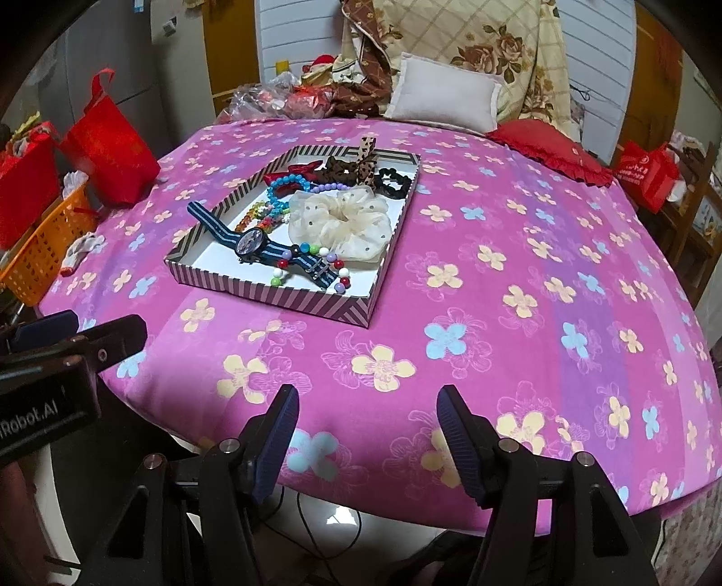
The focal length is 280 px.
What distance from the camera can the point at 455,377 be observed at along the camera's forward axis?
202mm

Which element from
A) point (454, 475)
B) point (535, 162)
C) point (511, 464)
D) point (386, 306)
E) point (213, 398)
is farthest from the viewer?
point (535, 162)

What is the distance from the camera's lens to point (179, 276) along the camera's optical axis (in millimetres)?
251

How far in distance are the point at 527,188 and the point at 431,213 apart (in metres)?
0.269

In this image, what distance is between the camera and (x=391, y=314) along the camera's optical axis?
23.9cm

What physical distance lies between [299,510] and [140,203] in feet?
2.440

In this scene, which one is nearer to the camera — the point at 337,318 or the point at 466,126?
the point at 337,318

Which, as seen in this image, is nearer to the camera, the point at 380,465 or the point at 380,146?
the point at 380,465

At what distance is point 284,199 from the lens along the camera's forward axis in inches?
14.12

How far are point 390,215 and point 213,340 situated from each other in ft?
0.825

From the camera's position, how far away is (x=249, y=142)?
59.1 centimetres

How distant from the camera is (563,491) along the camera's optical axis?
5.4 cm

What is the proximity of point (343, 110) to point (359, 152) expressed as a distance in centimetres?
68.6

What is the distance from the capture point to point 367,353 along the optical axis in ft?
0.708

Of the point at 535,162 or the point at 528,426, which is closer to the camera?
the point at 528,426

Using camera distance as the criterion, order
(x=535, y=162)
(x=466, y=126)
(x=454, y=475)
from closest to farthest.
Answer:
(x=454, y=475), (x=535, y=162), (x=466, y=126)

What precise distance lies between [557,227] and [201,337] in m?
0.496

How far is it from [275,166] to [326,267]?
264 mm

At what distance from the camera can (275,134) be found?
62.2cm

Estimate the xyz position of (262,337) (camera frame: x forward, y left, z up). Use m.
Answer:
(0.224, 0.085, -0.015)

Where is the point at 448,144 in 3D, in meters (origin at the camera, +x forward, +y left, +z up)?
(0.553, -0.207, 0.424)

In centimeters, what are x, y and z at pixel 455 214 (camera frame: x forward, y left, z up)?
(34.1, -12.3, 14.1)

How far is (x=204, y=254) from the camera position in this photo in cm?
29.1
